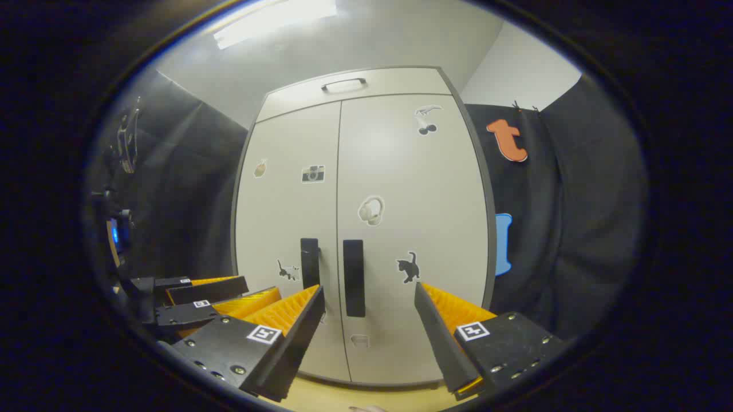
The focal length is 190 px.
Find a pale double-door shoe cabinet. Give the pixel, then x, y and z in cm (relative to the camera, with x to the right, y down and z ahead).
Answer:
[401,189], at (5.1, -3.7, 27.9)

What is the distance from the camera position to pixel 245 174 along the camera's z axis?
34.0cm

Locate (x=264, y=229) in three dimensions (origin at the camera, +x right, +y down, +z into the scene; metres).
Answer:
(-0.200, 0.042, 0.313)

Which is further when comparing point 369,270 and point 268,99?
point 268,99

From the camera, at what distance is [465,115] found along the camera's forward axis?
0.273 m

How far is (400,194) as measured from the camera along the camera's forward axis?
278mm

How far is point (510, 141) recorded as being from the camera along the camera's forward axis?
1.810ft

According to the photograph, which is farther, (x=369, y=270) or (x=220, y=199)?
(x=220, y=199)

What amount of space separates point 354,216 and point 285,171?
0.570ft

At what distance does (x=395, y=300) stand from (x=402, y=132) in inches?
12.64

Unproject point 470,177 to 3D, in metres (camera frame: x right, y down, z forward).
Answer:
(0.166, -0.060, 0.259)

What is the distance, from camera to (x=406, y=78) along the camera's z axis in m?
0.318

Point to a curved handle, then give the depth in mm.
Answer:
(343, 81), 347 mm

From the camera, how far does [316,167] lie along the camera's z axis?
0.314m

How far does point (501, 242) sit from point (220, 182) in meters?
1.216

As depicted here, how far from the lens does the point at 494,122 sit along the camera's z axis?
60.3cm

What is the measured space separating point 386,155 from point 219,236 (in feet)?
2.588

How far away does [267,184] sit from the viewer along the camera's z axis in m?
0.326

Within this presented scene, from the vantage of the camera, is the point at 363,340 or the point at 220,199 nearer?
the point at 363,340
